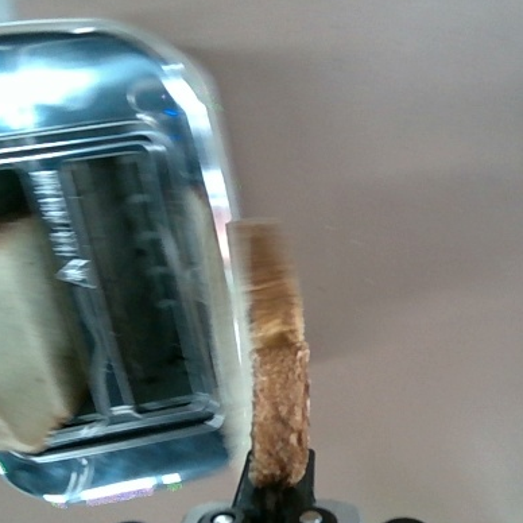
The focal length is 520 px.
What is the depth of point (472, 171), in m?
0.453
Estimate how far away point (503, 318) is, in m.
0.514
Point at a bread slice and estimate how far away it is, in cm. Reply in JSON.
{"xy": [275, 371], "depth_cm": 13.7}
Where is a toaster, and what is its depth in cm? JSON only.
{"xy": [68, 248], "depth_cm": 24.2}
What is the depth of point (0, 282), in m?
0.231
